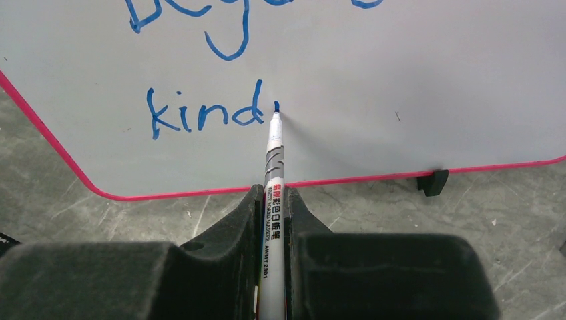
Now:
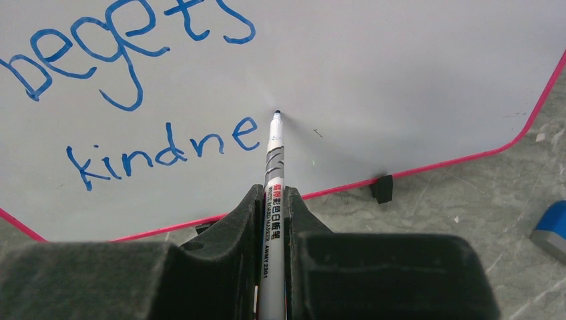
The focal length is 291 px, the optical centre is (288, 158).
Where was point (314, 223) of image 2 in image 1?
on the gripper
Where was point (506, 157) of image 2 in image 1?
[550, 169]
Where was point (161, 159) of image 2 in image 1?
[238, 118]
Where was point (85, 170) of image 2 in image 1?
[158, 116]
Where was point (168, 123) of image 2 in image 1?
[260, 80]
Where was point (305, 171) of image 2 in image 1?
[370, 152]
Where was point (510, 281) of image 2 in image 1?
[535, 288]
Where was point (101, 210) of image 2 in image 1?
[158, 161]
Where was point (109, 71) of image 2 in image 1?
[222, 13]
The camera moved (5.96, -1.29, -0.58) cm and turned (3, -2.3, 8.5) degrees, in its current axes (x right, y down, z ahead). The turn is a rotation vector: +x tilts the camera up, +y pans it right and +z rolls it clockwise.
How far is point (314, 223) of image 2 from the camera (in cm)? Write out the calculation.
Match in image 1: it moves with the camera, so can't triangulate
Depth by eye ≈ 9.7 cm
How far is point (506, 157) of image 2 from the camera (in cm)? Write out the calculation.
Match in image 1: (550, 169)
Lens distortion: small
Corrected for the turn = (550, 169) rotated by (-3, 2.3, -8.5) degrees = (572, 144)
Parallax in x = 572 - 506 = 66 px
Pixels from centre = 572 - 288 = 284 px
Depth = (focal length × move right - pixels from centre × move ahead) / parallax = (291 × 5.96 - 284 × (-0.58)) / 66 = (1734.36 - (-164.72)) / 66 = 1899.08 / 66 = 28.8 cm
